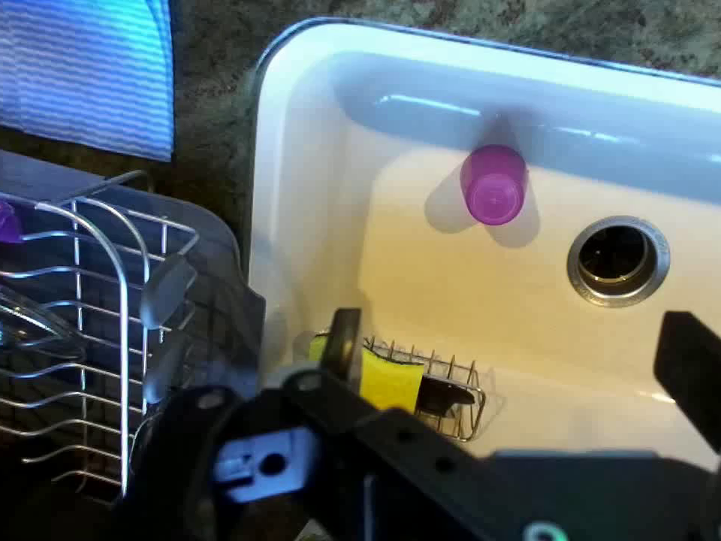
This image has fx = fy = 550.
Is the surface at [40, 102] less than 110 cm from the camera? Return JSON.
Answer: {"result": true}
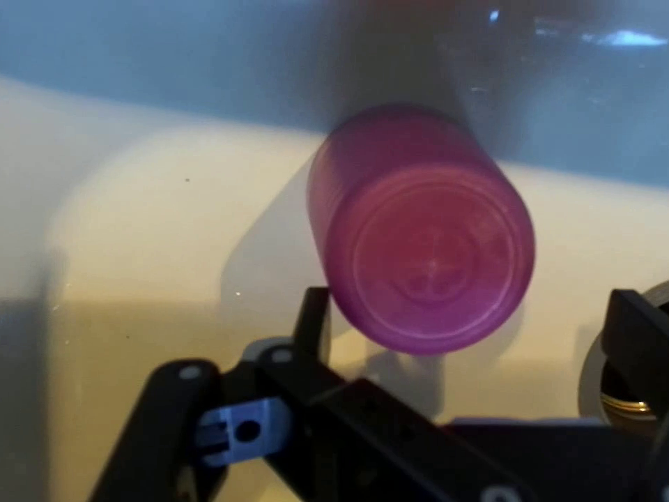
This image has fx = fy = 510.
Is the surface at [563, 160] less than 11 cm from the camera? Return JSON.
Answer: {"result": false}
